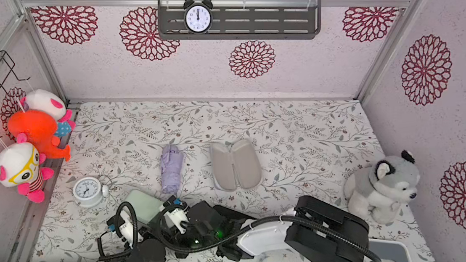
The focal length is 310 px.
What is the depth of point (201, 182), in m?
1.01
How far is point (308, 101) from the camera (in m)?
1.25
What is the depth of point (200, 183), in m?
1.01
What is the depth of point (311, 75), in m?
1.21
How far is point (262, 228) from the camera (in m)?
0.61
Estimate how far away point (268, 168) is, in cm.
104.5
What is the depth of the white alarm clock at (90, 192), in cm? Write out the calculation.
Edges: (90, 176), (90, 207)
Physical size ≈ 9.3 cm
Apparent size = 207 − 176 = 31 px
Distance = focal length × physical size ÷ apparent size = 310 × 9.3 ÷ 31 = 93.0 cm
